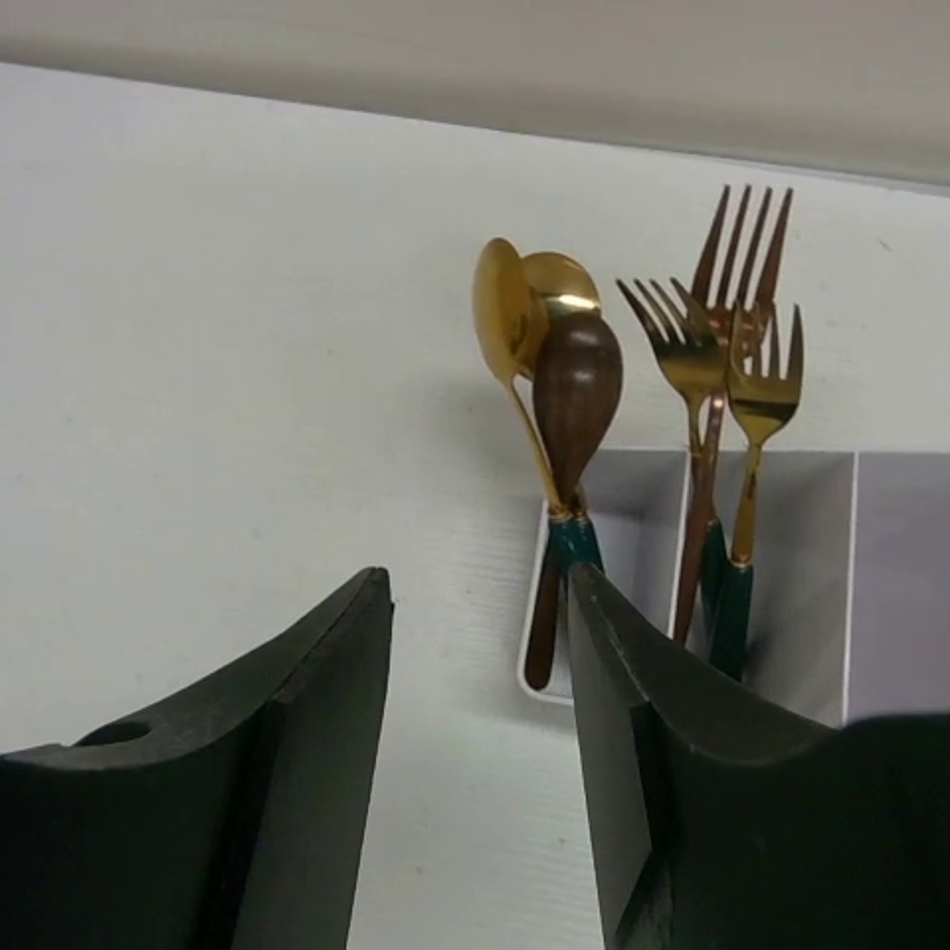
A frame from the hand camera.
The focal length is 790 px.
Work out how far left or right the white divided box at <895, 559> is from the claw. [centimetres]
right by 17.3
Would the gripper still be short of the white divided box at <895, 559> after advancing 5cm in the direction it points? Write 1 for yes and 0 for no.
1
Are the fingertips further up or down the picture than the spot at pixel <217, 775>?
up
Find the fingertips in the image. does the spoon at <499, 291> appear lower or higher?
higher
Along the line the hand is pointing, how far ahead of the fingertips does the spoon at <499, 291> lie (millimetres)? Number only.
140
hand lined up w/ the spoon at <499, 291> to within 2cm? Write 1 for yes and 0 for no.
0
